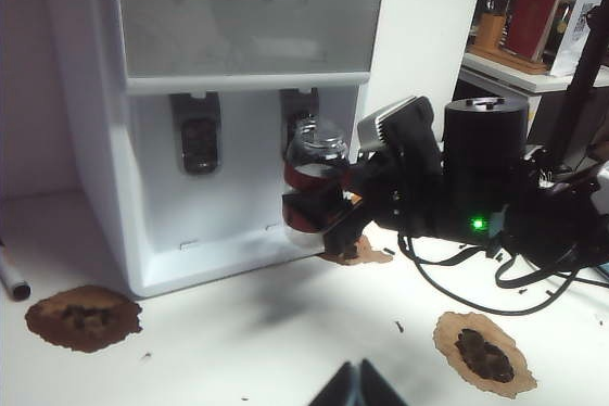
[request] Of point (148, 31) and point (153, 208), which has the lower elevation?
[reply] point (153, 208)
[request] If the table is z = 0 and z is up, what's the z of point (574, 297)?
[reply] 0 mm
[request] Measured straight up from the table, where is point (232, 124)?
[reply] 167 mm
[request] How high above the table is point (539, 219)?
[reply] 182 mm
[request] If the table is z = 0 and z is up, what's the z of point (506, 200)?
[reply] 190 mm
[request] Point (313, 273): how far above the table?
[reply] 0 mm
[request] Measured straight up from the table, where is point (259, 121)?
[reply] 166 mm
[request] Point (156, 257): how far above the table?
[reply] 23 mm
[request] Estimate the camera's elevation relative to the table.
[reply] 357 mm
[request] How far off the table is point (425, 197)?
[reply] 170 mm
